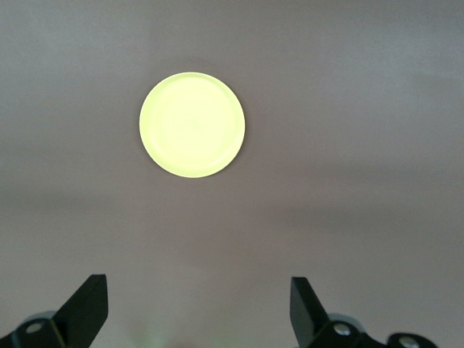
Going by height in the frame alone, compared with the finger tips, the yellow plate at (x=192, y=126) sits higher.
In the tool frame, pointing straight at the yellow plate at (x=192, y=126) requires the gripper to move up.
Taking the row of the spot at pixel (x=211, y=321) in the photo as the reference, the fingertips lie above it.
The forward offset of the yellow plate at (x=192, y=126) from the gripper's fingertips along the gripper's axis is 40.9 cm.
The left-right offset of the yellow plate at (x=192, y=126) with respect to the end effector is 3.9 cm left.
